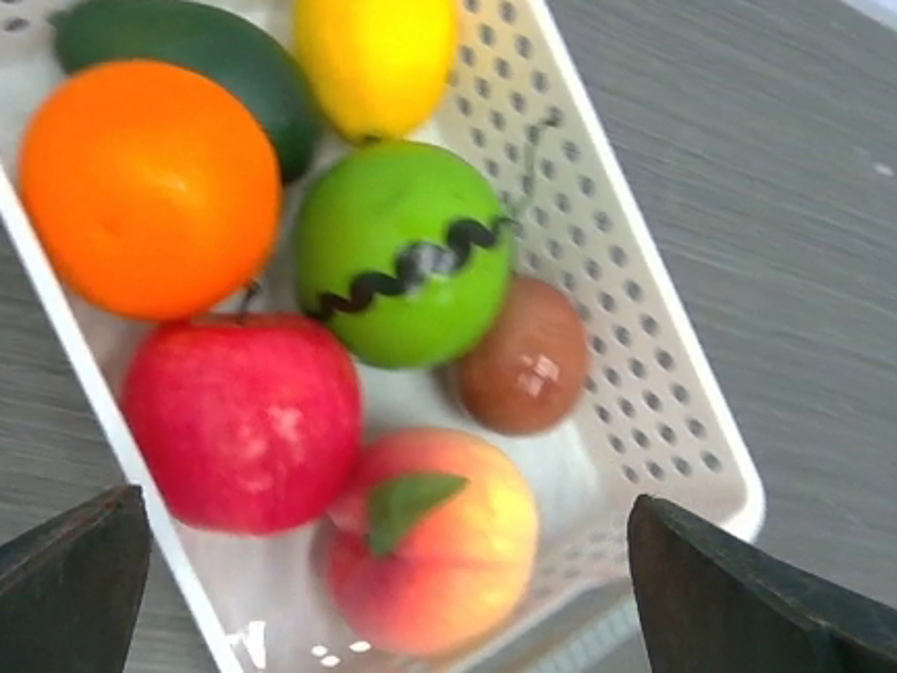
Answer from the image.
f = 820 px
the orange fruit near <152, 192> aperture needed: 7.4 cm
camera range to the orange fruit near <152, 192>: 23.0 cm
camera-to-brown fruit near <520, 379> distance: 32.0 cm
